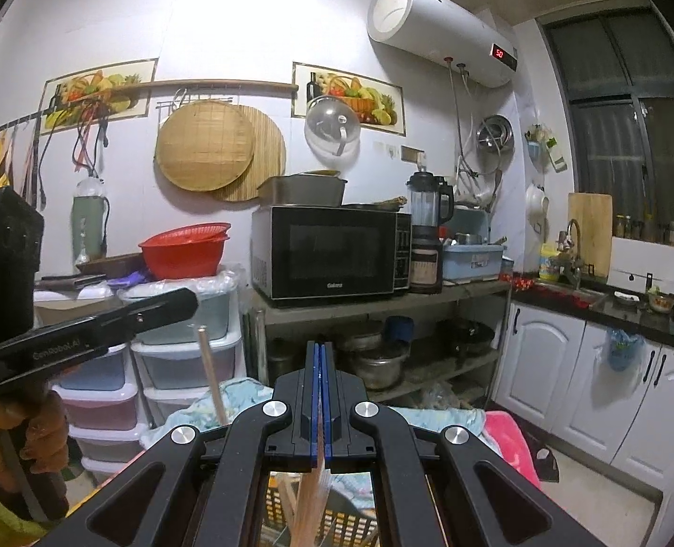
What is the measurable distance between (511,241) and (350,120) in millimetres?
1145

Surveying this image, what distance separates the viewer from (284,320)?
0.775 metres

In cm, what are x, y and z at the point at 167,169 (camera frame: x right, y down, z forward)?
(-60.7, -38.2, 87.4)

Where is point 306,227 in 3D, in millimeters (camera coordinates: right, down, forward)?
(-84, -127, 788)

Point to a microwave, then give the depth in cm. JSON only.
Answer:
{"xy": [330, 252], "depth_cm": 82.8}

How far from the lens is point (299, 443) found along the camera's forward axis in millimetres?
68

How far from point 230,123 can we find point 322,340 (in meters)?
0.931

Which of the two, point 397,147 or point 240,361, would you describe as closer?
point 240,361

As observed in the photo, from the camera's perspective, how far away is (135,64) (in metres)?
0.744

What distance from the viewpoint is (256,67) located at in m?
0.969

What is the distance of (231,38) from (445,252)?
1.295 metres

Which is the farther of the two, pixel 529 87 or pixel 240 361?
pixel 529 87

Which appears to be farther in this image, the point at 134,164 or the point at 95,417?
the point at 134,164

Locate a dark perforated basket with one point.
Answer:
(350, 530)

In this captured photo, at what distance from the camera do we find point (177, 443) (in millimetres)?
58

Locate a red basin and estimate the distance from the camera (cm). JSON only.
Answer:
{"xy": [184, 252], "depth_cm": 69.9}

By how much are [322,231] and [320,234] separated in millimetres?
10

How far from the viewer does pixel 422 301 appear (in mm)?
980

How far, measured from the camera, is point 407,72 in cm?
127.1

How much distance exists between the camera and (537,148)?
1332 mm
